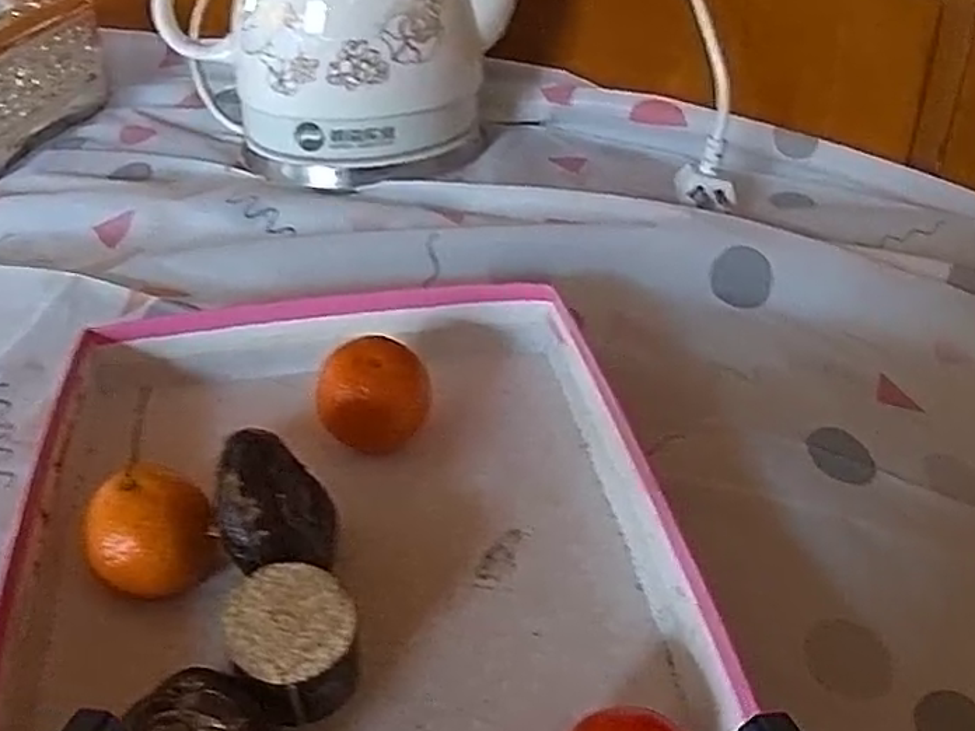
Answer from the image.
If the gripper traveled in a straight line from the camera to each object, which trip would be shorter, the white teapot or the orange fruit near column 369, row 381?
the orange fruit
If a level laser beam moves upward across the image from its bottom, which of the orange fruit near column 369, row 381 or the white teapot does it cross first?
the orange fruit
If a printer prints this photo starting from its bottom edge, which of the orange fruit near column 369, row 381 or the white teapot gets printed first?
the orange fruit
